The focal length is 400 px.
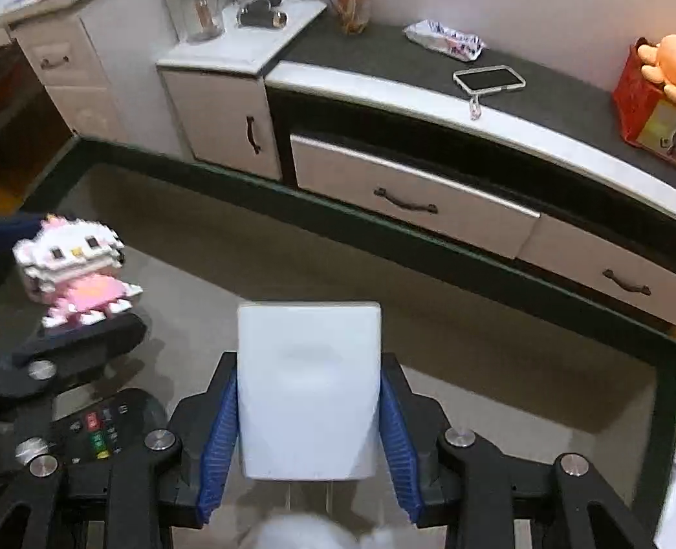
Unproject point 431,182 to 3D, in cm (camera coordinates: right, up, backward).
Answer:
(20.1, 19.4, -81.6)

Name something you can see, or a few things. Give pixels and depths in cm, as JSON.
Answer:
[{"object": "low cabinet", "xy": [508, 125], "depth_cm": 68.9}, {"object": "white rectangular box", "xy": [306, 391], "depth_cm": 10.3}]

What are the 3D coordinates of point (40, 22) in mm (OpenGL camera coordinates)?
(-634, 551, -552)

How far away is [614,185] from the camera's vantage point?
0.627 m

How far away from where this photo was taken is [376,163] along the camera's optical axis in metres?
0.837

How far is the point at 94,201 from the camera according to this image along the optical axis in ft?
0.604

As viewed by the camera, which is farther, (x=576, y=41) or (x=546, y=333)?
(x=576, y=41)

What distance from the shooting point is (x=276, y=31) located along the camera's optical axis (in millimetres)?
816

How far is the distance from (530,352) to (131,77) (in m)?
0.959

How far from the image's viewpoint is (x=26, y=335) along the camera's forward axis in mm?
161

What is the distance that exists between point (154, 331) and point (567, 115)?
2.893ft

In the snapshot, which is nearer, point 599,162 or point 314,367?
point 314,367

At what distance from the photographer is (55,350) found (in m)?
0.101

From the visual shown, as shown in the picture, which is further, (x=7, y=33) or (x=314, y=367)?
(x=7, y=33)

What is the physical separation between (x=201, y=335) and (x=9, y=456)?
0.337ft

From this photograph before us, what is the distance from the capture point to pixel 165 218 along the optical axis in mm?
177

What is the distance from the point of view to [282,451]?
0.330 ft
